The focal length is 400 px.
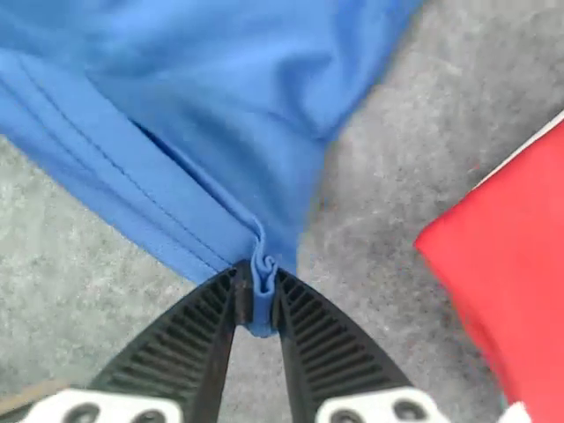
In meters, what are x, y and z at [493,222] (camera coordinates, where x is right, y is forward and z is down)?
(0.081, 0.151, 0.006)

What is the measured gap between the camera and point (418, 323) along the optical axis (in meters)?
0.209

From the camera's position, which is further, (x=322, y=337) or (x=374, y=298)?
(x=374, y=298)

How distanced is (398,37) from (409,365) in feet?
0.539

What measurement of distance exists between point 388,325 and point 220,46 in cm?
15.6

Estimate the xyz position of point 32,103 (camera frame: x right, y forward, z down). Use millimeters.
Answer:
(-94, 154, -40)

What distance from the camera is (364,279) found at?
0.199 meters

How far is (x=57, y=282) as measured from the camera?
7.29 inches

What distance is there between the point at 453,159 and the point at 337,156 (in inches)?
2.12

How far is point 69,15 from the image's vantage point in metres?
0.149

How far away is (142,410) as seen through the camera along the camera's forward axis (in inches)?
2.76

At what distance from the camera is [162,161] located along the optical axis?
16.0 centimetres

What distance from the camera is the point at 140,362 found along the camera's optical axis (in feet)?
0.283

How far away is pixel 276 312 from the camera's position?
11.6cm

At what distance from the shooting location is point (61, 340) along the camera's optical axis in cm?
19.5

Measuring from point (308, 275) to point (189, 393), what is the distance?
120 mm

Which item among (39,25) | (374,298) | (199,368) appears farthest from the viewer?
(374,298)

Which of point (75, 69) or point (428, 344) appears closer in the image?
point (75, 69)

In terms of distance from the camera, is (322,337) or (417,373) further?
(417,373)

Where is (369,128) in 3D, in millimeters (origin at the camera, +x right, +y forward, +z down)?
(40, 177, -35)

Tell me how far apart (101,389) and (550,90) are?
0.204 metres

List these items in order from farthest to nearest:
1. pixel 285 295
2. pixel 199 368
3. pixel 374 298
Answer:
pixel 374 298 > pixel 285 295 > pixel 199 368

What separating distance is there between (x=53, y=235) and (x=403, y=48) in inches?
6.74
